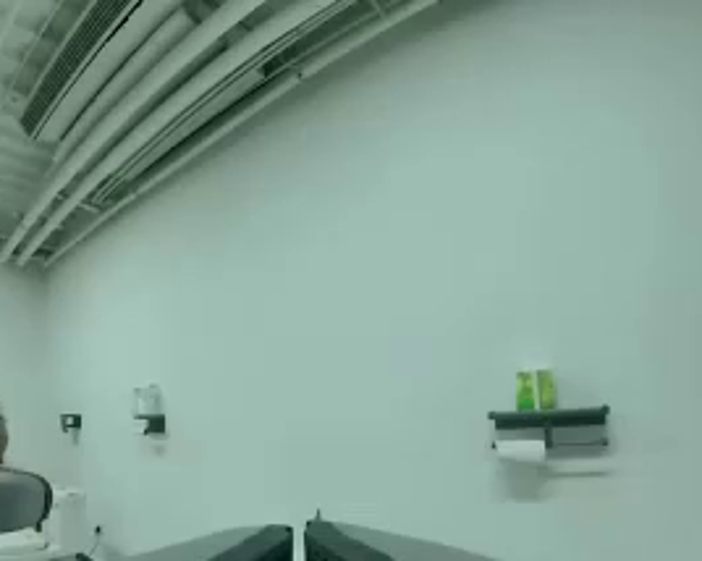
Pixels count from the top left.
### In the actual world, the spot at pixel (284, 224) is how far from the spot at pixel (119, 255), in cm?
About 153.9 cm

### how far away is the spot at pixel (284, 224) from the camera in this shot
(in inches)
About 64.0 in

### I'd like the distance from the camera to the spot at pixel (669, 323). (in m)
About 0.858 m

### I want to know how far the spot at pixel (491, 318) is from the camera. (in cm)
About 110.3 cm

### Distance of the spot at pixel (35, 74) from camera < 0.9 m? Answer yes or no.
No

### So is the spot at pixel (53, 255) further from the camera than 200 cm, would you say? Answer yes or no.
Yes

